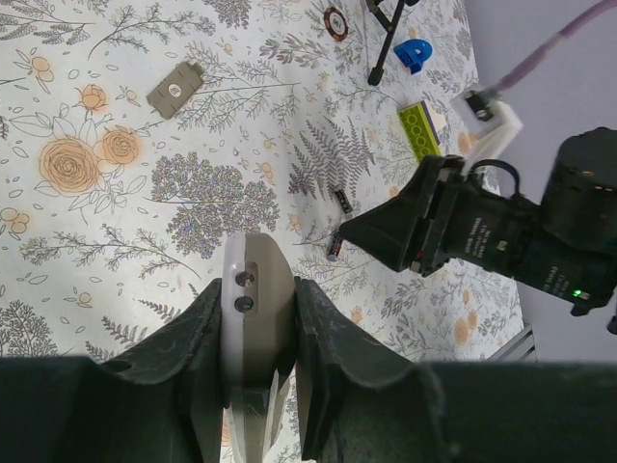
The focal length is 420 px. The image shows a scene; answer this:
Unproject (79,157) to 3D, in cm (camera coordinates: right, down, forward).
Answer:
(-16.3, -5.2, 28.0)

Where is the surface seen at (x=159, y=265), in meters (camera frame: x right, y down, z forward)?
(-0.116, 0.027, 0.313)

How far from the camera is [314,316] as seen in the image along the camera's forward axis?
10.6cm

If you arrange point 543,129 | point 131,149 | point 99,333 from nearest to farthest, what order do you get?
point 99,333 → point 131,149 → point 543,129

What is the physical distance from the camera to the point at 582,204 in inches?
10.31

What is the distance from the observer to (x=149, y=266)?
30.8cm

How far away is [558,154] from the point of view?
0.264 metres

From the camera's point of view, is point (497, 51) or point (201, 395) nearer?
point (201, 395)

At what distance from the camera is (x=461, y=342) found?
625 mm

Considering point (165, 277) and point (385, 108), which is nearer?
point (165, 277)

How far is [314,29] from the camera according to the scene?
478 mm

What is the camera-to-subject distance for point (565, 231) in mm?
279

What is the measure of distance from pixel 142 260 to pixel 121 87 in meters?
0.135

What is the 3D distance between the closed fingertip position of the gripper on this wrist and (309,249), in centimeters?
28.2

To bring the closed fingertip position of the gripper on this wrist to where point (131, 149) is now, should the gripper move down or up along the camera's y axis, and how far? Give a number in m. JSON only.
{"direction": "up", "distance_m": 0.084}

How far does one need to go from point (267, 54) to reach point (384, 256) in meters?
0.234

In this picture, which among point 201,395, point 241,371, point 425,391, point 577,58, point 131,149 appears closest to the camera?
point 425,391

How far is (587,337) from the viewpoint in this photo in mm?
755

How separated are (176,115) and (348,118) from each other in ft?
0.752

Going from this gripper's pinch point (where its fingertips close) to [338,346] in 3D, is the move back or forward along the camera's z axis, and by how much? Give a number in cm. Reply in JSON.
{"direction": "back", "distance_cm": 6.1}

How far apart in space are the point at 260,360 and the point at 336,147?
398mm

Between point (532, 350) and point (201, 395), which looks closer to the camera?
point (201, 395)

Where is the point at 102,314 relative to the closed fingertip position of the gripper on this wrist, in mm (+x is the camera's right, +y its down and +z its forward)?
(-130, 39, 131)

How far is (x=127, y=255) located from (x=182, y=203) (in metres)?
0.063

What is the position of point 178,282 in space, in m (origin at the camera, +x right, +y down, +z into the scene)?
(-0.104, 0.040, 0.323)

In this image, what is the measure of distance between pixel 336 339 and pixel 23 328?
24.4cm

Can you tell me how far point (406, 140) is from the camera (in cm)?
58.5
